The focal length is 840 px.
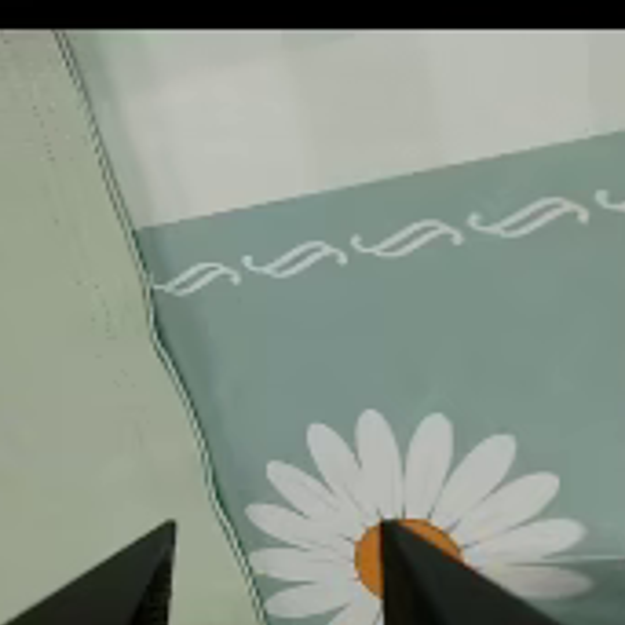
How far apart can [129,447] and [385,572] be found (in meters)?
0.14

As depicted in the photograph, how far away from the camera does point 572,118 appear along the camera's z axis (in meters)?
0.24

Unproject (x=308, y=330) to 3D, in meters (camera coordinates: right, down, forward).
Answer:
(-0.001, 0.006, 0.276)

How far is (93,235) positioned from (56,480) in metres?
0.10

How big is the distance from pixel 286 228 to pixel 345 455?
0.264ft

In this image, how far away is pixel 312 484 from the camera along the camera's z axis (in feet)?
0.96

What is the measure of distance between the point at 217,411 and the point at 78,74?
0.389ft

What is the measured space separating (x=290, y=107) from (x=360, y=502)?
5.29 inches

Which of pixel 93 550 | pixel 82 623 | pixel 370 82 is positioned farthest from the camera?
pixel 93 550

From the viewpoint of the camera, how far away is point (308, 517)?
0.975 ft

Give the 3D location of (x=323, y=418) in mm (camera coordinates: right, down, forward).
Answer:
(4, 36, 284)

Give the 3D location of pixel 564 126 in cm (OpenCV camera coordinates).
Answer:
(7.0, -5.1, 24.1)

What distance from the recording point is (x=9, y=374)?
0.30 metres

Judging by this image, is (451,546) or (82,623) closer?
(82,623)

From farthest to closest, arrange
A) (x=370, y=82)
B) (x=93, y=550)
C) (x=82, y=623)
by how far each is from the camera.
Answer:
(x=93, y=550) → (x=370, y=82) → (x=82, y=623)

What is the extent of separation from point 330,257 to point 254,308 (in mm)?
32

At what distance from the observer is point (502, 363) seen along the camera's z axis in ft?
0.87

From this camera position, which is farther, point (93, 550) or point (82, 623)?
point (93, 550)

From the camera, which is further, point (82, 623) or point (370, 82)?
point (370, 82)

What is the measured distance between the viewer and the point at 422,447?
0.28 metres

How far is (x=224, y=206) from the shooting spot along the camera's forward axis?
0.880 feet

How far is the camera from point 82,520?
0.32 metres

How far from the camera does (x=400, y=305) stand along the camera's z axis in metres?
0.27
